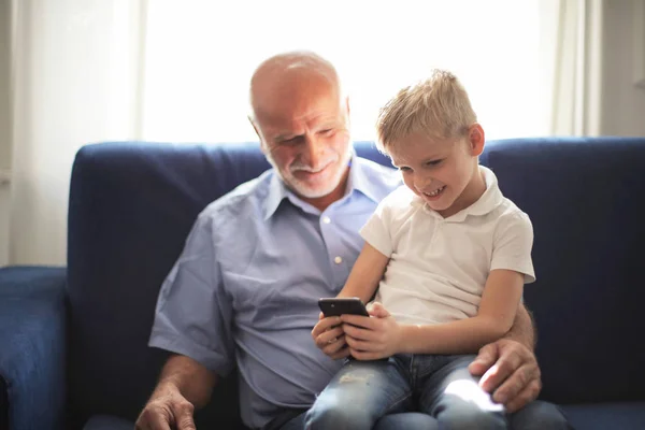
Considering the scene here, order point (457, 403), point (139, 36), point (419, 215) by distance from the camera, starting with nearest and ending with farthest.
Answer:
point (457, 403) < point (419, 215) < point (139, 36)

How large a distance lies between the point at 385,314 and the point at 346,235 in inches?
15.7

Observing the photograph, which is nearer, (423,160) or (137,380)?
(423,160)

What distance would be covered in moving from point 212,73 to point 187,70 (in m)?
0.08

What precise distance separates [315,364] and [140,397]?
1.62 ft

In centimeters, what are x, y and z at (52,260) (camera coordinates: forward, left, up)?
(235, 83, -14)

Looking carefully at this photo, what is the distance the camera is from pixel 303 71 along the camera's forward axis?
1.86 metres

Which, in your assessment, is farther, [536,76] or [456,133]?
[536,76]

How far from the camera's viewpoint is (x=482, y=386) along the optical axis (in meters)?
1.43

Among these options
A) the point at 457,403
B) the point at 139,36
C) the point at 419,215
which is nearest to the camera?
the point at 457,403

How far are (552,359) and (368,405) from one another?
76 cm

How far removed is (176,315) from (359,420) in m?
0.70

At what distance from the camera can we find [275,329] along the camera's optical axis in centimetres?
185

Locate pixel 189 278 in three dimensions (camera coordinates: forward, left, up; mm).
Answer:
(1900, 331, -160)

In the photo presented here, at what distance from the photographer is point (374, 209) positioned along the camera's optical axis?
6.35 feet

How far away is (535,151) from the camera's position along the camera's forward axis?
204cm

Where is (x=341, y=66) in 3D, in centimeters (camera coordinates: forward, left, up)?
(240, -6, 47)

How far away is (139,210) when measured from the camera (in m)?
2.00

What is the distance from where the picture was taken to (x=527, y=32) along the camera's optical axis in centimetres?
243

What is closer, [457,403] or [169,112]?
[457,403]

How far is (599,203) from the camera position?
2.00 meters

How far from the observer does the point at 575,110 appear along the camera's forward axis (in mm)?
2447

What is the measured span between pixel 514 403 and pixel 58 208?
1513 mm
